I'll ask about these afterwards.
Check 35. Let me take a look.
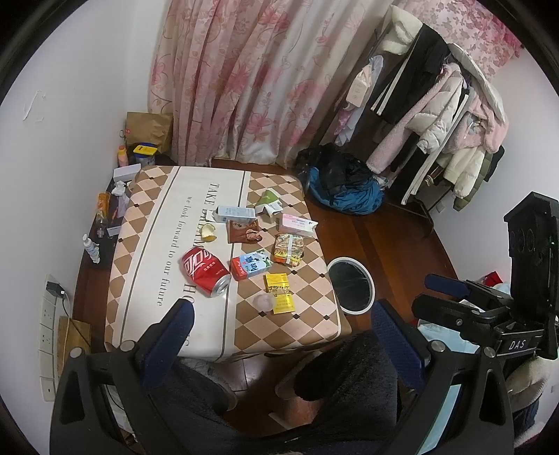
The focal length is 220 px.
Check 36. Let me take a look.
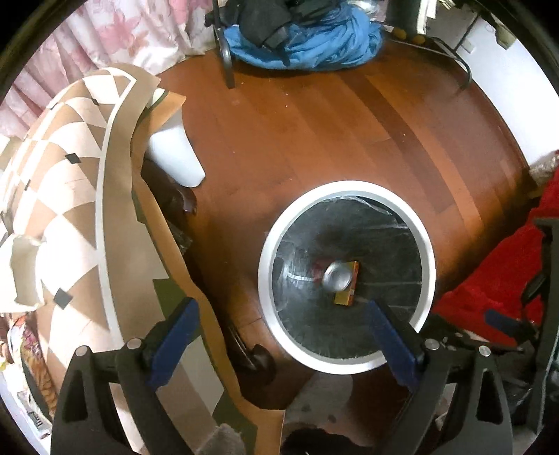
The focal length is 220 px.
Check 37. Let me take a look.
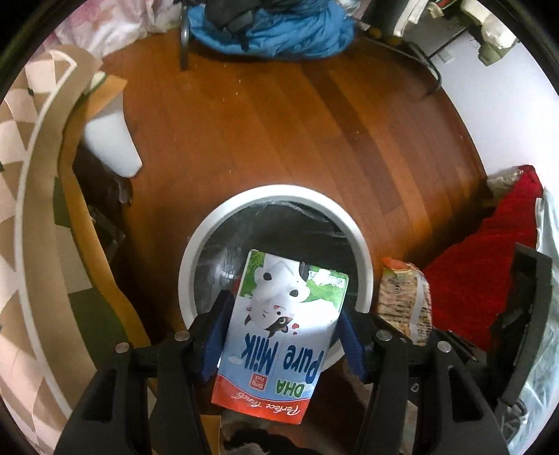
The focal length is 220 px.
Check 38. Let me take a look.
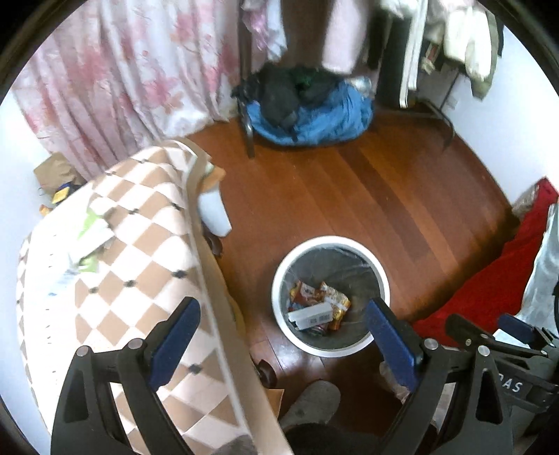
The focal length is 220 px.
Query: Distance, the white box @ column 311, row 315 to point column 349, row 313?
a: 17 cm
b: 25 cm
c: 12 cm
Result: c
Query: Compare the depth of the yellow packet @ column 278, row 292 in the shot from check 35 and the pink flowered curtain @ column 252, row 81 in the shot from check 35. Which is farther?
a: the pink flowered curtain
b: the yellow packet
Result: a
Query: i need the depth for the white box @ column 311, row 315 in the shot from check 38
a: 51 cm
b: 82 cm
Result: a
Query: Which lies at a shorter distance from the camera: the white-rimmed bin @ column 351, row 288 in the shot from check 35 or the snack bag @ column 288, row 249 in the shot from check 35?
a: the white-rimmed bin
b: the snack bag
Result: b
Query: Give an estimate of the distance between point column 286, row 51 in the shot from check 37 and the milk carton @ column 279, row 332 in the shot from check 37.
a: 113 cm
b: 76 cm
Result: b
